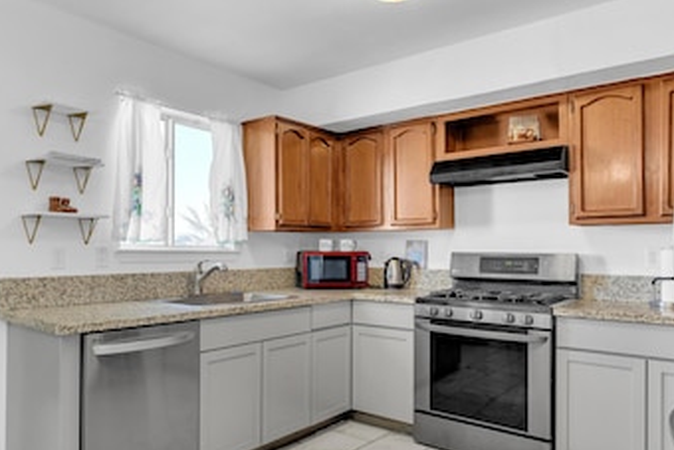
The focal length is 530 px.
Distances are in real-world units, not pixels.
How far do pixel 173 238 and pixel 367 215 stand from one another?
4.94 feet

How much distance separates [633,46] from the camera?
10.0 ft

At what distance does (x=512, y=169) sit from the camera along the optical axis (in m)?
3.41

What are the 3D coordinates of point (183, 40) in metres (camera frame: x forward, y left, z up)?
(3.26, 0.97, 1.14)

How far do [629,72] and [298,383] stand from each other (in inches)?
99.8

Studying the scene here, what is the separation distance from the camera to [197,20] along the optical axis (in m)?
3.01

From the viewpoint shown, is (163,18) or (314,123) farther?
(314,123)

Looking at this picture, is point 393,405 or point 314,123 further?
point 314,123

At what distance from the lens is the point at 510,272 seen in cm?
368

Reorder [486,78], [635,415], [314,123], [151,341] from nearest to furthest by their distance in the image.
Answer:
[151,341] < [635,415] < [486,78] < [314,123]

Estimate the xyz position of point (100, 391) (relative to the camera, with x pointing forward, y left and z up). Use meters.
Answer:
(2.13, 1.02, -0.71)

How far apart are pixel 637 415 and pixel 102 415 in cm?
252

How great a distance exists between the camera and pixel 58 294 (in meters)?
2.61

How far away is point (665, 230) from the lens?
3325mm

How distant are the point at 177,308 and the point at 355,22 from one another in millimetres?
1931

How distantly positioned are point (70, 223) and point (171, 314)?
83cm

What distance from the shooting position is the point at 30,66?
258 cm

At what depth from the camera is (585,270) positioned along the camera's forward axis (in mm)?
3532

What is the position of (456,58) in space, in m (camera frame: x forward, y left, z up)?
(3.60, -0.73, 1.06)

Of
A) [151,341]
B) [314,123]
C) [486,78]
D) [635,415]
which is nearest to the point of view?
[151,341]

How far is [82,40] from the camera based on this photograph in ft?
9.31

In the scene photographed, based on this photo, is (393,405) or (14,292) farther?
(393,405)

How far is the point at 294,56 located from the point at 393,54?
0.67 m
